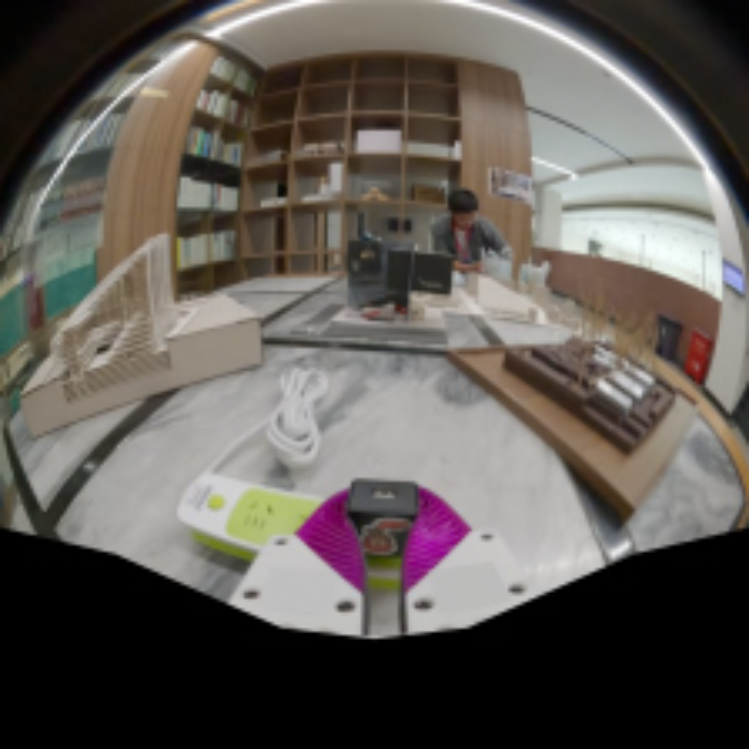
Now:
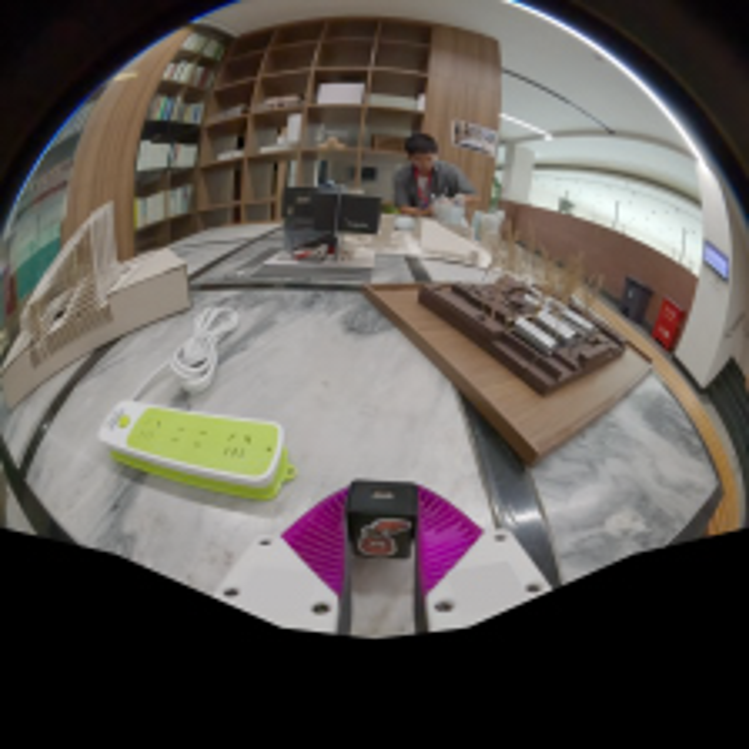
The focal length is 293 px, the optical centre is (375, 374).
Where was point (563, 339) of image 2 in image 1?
[636, 397]
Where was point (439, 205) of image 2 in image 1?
[488, 260]
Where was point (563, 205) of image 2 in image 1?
[592, 247]
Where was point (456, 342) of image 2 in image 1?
[549, 409]
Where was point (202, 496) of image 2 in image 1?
hidden
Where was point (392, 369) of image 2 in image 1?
[502, 441]
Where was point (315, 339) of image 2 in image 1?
[417, 409]
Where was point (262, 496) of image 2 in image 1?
hidden
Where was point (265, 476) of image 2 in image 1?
hidden
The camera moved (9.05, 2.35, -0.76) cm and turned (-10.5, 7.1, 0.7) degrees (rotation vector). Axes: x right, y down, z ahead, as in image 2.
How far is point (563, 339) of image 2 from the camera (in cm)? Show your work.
In image 1: (636, 397)
Lens distortion: too large to triangulate
Depth by eye ≈ 39.4 cm
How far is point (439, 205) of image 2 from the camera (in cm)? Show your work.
In image 1: (488, 260)
Lens distortion: too large to triangulate
Depth by eye ≈ 142.6 cm
